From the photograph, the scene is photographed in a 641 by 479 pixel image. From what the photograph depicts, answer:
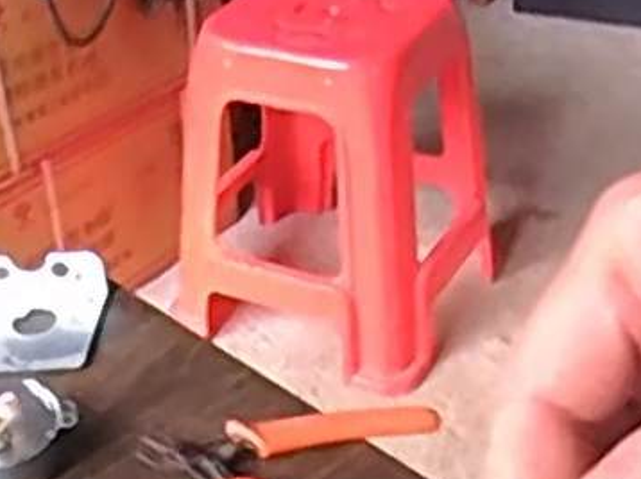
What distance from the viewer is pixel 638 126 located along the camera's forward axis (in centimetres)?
215.5

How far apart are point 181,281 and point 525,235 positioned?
1.801ft

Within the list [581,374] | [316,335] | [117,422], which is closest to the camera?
[581,374]

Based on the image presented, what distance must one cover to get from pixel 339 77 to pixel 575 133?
757mm

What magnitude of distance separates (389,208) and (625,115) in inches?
29.14

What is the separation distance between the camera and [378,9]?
161.7cm

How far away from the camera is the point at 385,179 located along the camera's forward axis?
5.180 ft

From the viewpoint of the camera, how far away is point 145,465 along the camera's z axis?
0.542 m

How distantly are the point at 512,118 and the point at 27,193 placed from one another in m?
0.911

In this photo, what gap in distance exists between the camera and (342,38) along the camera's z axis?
1568 millimetres

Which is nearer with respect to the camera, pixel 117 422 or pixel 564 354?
pixel 564 354

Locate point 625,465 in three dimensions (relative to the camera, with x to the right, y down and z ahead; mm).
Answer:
(53, 40, 235)

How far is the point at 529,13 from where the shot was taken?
8.304 feet

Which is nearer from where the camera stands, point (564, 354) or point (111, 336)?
point (564, 354)

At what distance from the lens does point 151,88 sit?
1766 mm

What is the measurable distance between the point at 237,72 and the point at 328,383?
0.445 m

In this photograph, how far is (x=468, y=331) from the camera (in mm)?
1856

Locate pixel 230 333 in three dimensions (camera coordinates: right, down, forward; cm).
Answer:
(-12.2, 12.6, 174.8)

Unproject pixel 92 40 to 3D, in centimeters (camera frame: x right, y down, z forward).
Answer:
(-28.7, -25.2, 161.4)

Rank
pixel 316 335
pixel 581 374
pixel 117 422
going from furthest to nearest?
pixel 316 335, pixel 117 422, pixel 581 374

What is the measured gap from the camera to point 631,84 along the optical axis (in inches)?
88.85

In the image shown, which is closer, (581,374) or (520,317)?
(581,374)

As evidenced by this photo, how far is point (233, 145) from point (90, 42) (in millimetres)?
336
